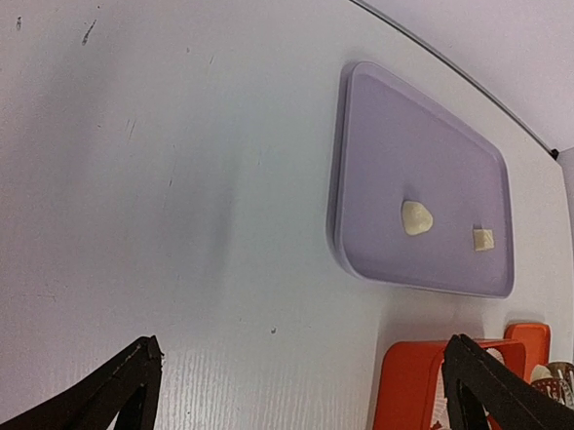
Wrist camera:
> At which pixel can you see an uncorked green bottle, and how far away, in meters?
There isn't an uncorked green bottle in this view.
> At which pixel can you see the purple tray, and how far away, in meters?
(390, 127), 0.329m
